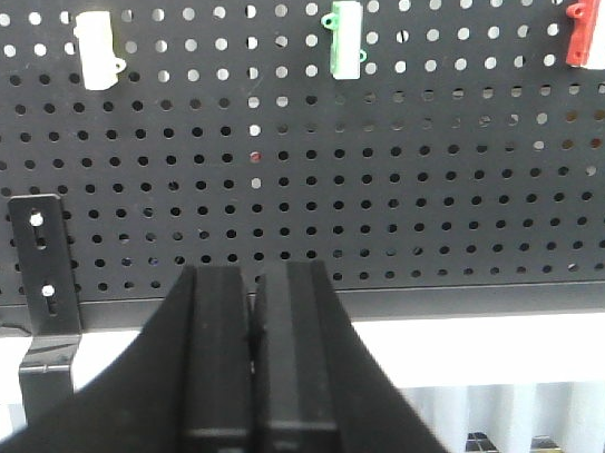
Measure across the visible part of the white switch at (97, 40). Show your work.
Actual size ≈ 3.8 cm
Opposite edges: (92, 11), (107, 88)
Apparent size = √((107 − 92)² + (88 − 11)²) = 78 px
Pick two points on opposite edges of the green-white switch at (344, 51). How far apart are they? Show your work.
Actual size ≈ 3.9 cm
Opposite edges: (341, 2), (346, 79)
Apparent size = √((346 − 341)² + (79 − 2)²) = 77 px
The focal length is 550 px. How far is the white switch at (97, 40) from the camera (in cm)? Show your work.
Distance from the camera = focal length × actual size ÷ apparent size = 550 × 3.8 ÷ 78 = 26.8 cm
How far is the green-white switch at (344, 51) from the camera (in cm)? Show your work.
Distance from the camera = focal length × actual size ÷ apparent size = 550 × 3.9 ÷ 77 = 27.9 cm
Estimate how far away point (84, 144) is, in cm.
31.1
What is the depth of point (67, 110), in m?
0.306
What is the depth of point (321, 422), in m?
0.069
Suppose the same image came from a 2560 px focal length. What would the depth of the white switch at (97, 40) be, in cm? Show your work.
Distance from the camera = focal length × actual size ÷ apparent size = 2560 × 3.8 ÷ 78 = 124.7 cm
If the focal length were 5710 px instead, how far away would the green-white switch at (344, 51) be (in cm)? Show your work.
Distance from the camera = focal length × actual size ÷ apparent size = 5710 × 3.9 ÷ 77 = 289.2 cm
